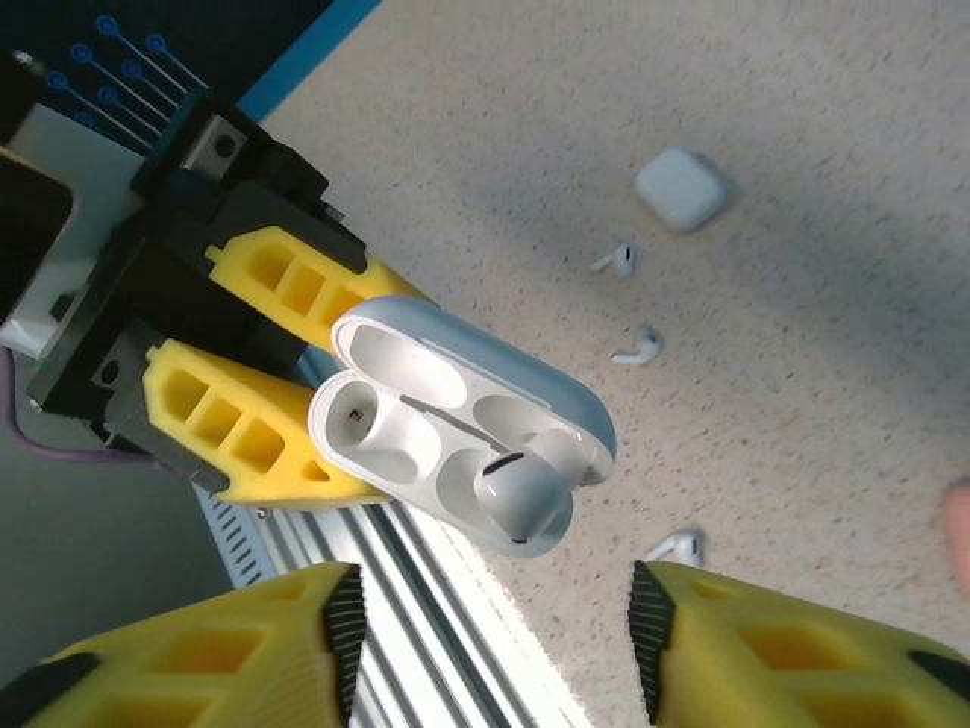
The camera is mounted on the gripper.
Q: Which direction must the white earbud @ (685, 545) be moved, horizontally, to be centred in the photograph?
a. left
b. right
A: a. left
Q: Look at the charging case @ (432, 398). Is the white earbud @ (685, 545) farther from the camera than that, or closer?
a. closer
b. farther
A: b. farther
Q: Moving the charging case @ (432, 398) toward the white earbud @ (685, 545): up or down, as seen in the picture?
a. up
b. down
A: b. down
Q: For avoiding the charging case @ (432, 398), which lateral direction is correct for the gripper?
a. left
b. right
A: b. right
